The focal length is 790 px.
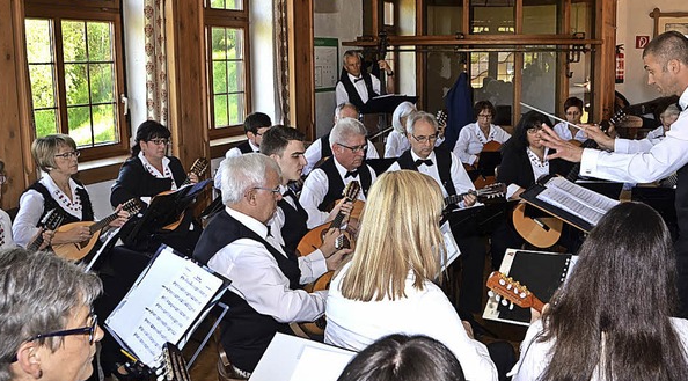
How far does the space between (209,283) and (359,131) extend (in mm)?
2870

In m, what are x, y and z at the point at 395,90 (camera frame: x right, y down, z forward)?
(0.62, -1.19, 9.48)

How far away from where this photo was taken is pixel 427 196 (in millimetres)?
2581

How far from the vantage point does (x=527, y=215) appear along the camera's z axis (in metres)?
5.12

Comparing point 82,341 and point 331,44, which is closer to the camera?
point 82,341

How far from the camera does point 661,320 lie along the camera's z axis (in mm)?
2070

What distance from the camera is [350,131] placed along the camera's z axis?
5.19 meters

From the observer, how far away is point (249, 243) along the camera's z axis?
9.81 feet

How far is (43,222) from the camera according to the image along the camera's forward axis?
173 inches

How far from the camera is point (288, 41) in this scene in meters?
7.83

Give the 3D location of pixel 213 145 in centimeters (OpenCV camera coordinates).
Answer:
(-115, -40, 700)

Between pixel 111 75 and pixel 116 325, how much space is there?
3.88 metres

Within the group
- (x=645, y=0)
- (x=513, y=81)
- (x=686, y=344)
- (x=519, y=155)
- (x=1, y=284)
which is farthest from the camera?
(x=645, y=0)

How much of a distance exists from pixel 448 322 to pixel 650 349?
0.59m

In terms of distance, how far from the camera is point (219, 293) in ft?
8.09

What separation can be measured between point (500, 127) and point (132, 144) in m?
4.20

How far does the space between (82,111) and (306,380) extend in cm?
436

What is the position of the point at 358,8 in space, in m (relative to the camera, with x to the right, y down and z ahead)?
(0.17, -2.13, 9.30)

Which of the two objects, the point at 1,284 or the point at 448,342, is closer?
the point at 1,284

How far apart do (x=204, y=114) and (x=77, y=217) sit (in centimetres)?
216

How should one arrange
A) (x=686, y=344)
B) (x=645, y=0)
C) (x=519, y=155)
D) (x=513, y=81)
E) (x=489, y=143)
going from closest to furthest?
(x=686, y=344)
(x=519, y=155)
(x=489, y=143)
(x=513, y=81)
(x=645, y=0)

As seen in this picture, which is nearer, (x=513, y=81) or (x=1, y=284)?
(x=1, y=284)

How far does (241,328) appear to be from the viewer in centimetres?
303
